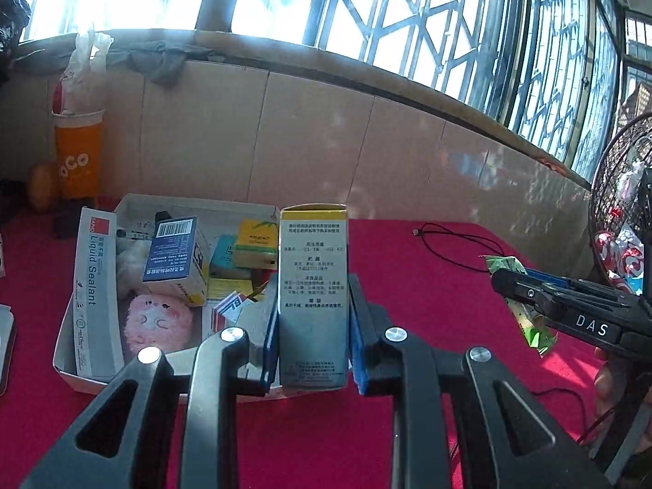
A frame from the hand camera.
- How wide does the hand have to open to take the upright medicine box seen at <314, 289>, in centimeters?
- The upright medicine box seen at <314, 289>: about 2.4 cm.
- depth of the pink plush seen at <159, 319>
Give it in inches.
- Around 7.9 in.
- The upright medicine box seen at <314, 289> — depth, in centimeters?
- 9.5 cm from the camera.
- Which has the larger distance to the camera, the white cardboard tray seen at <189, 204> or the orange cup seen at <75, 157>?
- Looks like the white cardboard tray.
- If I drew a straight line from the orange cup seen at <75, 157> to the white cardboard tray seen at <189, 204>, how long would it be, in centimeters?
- Best guess: 19.6 cm.
